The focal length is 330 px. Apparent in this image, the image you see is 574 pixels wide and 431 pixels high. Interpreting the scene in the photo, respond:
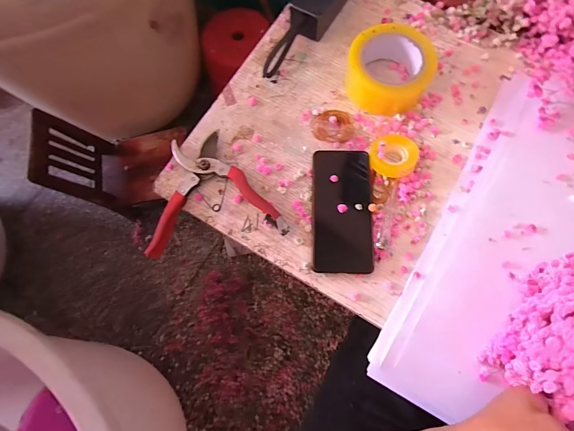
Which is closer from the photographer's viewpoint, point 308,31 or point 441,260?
point 441,260

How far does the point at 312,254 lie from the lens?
41.8cm

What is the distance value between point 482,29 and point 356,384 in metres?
0.552

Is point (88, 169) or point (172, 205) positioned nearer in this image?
point (172, 205)

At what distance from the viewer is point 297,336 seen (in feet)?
3.182

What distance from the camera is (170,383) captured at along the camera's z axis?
3.059 feet

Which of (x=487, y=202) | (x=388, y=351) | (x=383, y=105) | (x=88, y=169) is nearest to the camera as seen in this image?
(x=388, y=351)

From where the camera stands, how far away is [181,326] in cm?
99.1

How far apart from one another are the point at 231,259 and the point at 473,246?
2.488ft

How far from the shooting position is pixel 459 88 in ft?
1.581

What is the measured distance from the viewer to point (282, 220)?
1.363 feet

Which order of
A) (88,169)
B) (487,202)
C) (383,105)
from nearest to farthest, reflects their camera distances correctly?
(487,202) < (383,105) < (88,169)

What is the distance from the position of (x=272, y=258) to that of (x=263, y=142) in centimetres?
16.5

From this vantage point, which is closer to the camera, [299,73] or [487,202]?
[487,202]

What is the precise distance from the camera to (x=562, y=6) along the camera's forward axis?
43.8 centimetres

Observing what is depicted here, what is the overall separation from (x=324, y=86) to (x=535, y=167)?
11.99 inches

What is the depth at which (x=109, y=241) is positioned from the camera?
42.79 inches

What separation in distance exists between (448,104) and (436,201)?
14.7cm

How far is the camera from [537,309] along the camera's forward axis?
0.317m

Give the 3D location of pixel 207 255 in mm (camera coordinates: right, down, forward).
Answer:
(-255, 130, 1071)

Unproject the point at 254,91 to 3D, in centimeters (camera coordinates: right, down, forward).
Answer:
(-4.9, -18.4, 49.2)

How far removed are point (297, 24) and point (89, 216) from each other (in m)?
0.950

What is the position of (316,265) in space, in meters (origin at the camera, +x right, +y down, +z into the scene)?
(0.037, 0.062, 0.410)
